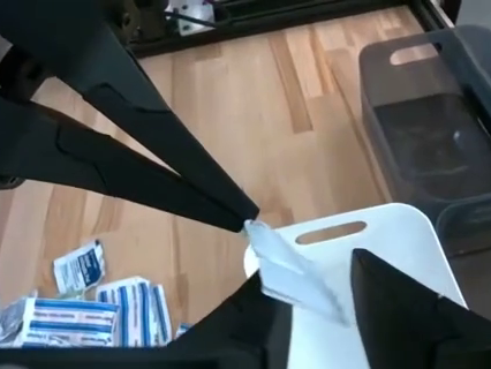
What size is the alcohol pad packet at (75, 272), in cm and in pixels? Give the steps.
Real size ≈ 5.0 cm
Edges: (56, 283), (103, 259)
Size in pixels = √((103 - 56)² + (283 - 259)²) = 53 px
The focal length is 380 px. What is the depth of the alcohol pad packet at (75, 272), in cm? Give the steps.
Depth = focal length × real size / size in pixels = 380 × 5.0 / 53 = 35.8 cm
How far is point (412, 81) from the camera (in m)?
0.425
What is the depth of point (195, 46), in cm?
53.9
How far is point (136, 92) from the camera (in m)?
0.091
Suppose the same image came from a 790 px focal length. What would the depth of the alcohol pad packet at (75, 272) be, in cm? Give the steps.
Depth = focal length × real size / size in pixels = 790 × 5.0 / 53 = 74.5 cm
